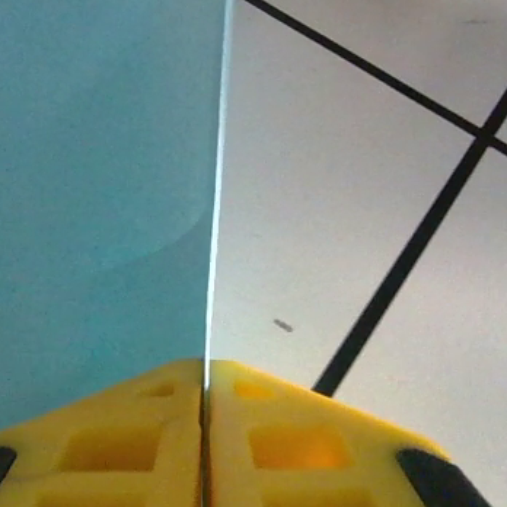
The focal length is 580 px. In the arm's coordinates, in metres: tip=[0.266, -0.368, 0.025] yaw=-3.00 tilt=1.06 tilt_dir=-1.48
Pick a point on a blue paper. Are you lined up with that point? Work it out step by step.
Blue paper: pixel (67, 42)
Going straight down, the gripper lands at: (195, 410)
Offset right in the image ≈ -0.034 m
Offset up in the image ≈ 0.090 m
Image right, in the arm's axes = (cos(yaw), sin(yaw)) = (cos(-3.00), sin(-3.00)) = (-0.990, -0.141)
Image up, in the arm's axes = (-sin(yaw), cos(yaw)) = (0.141, -0.990)
Move = offset right · image right + offset up · image up = -0.034 · (-0.990, -0.141) + 0.090 · (0.141, -0.990) = (0.046, -0.084) m
Goal = tip + move = (0.266, -0.368) + (0.046, -0.084) = (0.312, -0.452) m
Length of the move = √(0.046² + (-0.084)²) = 0.096 m
Lined up (within 0.02 m)? 0.096 ≥ 0.02, so no
